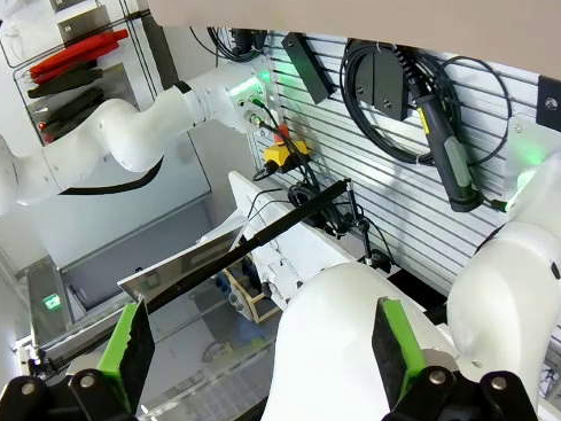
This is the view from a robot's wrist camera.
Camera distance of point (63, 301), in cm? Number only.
402.5
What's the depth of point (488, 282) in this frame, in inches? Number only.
12.8
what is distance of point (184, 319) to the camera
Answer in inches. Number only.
162.6
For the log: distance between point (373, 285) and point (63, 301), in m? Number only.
4.531
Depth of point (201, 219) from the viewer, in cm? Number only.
513.1
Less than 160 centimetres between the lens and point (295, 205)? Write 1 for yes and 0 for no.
1
